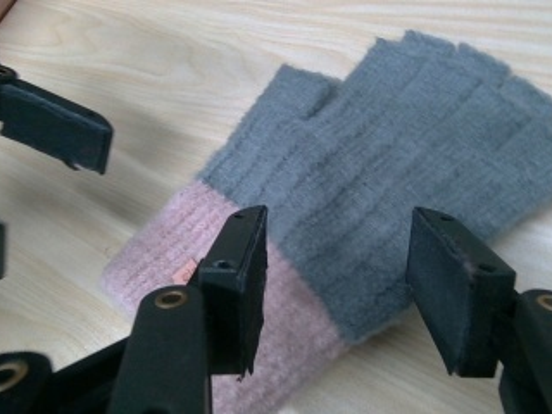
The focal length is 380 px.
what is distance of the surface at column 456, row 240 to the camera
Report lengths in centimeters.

Around 7.7 centimeters.

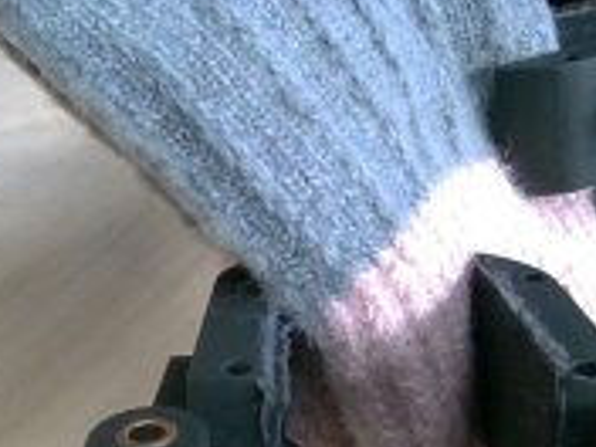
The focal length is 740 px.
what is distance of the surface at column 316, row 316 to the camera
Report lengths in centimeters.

Around 8.9 centimeters.

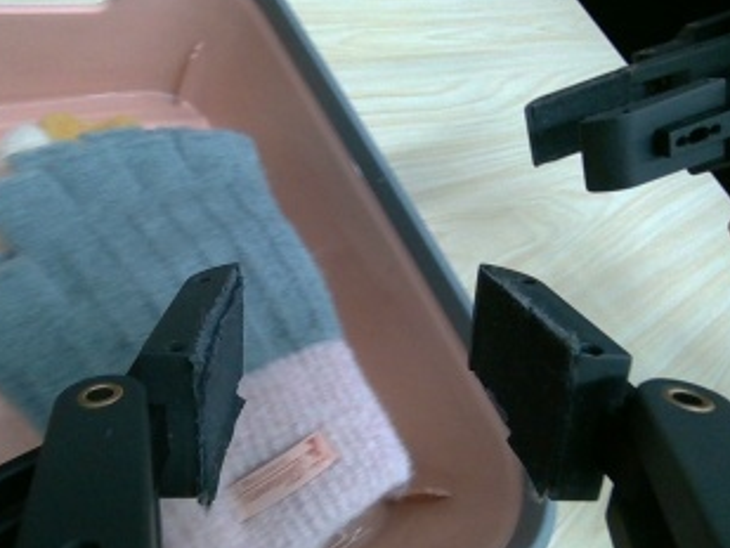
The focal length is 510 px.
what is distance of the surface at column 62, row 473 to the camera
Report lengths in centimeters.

Around 5.0 centimeters.

